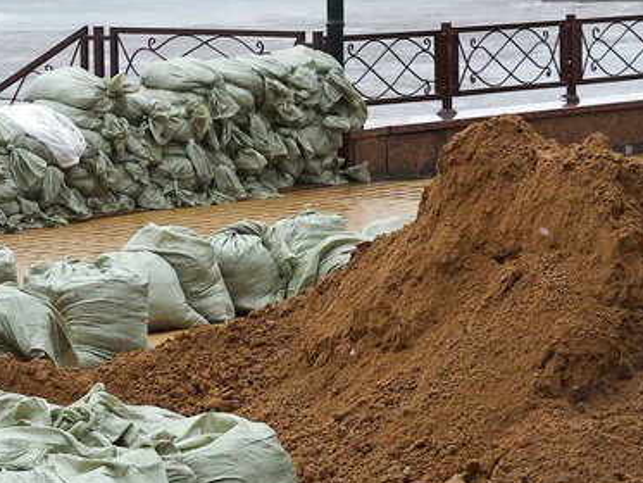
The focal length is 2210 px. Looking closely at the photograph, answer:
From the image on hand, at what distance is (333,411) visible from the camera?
7.38 meters

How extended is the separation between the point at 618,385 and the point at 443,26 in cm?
1129

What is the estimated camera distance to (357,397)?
7377mm

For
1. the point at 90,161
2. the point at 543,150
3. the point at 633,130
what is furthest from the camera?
the point at 633,130

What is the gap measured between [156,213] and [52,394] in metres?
6.89

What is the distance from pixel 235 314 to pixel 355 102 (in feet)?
21.0

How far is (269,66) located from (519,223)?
28.6ft

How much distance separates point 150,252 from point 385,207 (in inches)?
196

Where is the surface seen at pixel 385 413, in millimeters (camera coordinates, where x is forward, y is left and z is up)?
(7156, -206, -555)

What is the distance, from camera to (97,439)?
645cm

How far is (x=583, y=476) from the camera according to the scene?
652cm

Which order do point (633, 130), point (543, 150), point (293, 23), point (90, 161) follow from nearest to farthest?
1. point (543, 150)
2. point (90, 161)
3. point (633, 130)
4. point (293, 23)

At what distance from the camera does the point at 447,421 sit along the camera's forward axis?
6.92m

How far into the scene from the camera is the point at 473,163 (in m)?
7.84

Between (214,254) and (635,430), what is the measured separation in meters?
3.92

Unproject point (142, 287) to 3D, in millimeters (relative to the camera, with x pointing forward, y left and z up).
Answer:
(9316, 751, -192)

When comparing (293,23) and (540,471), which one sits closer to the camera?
(540,471)

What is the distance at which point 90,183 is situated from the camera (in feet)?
48.5

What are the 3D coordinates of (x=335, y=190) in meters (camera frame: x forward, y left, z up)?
(16.10, -0.10, 0.37)

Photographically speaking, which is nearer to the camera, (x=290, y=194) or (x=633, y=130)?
(x=290, y=194)

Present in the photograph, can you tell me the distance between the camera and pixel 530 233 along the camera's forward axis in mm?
7392

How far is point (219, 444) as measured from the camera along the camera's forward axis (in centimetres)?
625

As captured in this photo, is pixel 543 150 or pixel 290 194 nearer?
pixel 543 150
